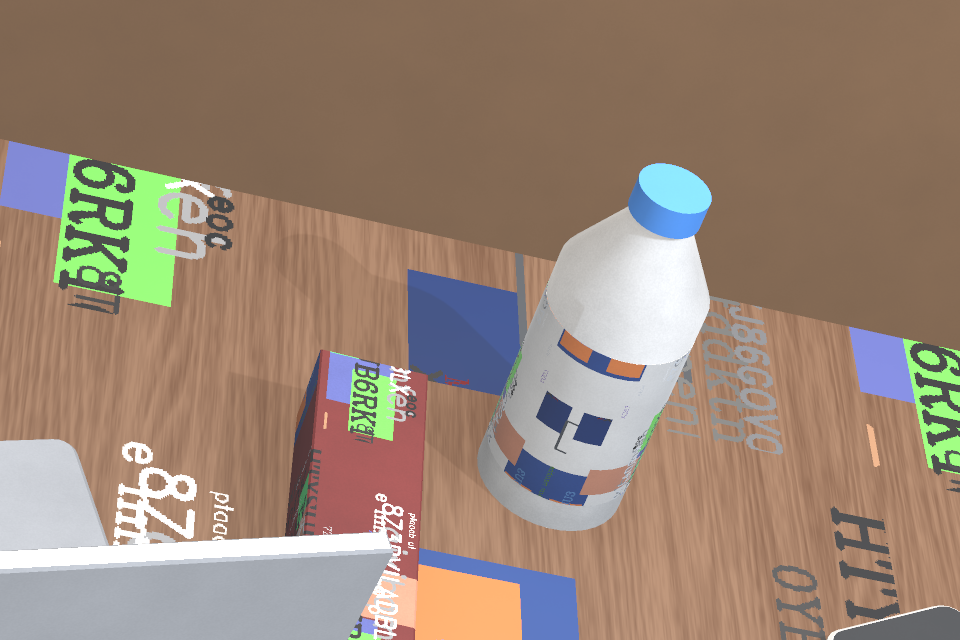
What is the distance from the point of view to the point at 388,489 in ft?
3.861

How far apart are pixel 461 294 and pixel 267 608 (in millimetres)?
441

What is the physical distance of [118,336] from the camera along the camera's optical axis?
4.136 feet

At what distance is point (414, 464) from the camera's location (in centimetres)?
119.2

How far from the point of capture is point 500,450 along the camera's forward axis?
4.088ft

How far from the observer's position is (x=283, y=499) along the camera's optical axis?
3.994 feet

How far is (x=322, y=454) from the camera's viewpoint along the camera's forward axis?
1.181 m

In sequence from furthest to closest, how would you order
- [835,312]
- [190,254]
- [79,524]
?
1. [835,312]
2. [190,254]
3. [79,524]

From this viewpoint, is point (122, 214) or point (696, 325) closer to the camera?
point (696, 325)

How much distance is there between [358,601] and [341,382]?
0.287m

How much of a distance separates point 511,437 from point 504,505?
32mm

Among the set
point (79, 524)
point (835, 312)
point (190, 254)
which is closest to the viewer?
point (79, 524)

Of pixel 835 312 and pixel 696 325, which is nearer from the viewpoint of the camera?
pixel 696 325

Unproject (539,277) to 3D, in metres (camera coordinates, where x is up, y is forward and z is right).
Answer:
(0.019, 1.376, 0.027)

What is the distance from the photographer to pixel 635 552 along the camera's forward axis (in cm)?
125.6

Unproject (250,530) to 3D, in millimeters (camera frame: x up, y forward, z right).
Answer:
(-83, 1199, -91)

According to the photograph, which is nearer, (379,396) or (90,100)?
(379,396)

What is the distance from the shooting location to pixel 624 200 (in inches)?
56.23

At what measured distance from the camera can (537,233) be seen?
4.724 ft

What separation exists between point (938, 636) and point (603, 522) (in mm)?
147

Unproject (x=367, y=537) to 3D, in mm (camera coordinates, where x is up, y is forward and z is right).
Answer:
(-66, 919, -34)

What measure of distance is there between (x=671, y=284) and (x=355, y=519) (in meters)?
0.154

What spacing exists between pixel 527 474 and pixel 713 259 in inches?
9.90
